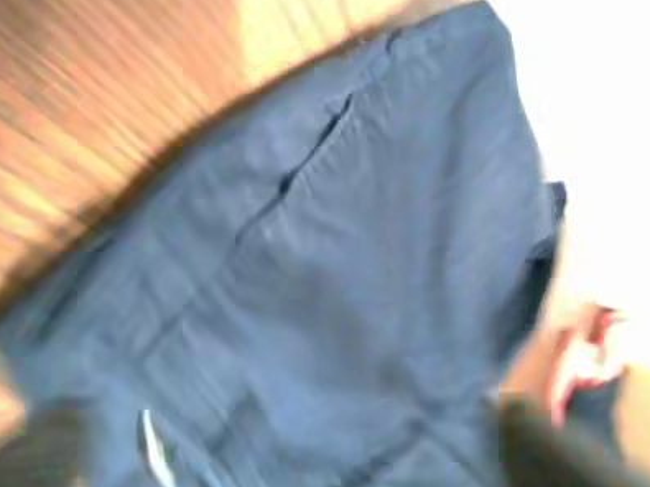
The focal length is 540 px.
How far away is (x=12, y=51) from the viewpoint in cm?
16.6

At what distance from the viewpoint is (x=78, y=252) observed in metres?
0.197

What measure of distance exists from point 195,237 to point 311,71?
0.107 m

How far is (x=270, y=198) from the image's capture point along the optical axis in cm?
25.6

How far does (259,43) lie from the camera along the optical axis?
0.804 ft

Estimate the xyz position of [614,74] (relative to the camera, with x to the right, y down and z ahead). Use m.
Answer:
(0.211, -0.124, 0.400)

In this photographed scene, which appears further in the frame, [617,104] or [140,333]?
[617,104]

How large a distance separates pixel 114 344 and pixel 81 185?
6.3cm

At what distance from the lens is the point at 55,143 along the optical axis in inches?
7.21

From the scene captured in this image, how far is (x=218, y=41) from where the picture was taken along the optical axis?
22.7cm

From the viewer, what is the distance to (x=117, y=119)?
0.199m

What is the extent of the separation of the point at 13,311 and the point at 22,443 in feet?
0.415

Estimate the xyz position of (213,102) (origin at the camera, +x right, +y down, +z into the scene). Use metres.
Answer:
(-0.050, -0.062, 0.232)

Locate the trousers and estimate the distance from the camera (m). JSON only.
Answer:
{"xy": [305, 298], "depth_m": 0.289}

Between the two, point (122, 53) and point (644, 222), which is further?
point (644, 222)

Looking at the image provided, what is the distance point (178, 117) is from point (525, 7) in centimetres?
27.6

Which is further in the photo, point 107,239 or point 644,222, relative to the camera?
point 644,222

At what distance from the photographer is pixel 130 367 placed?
212mm
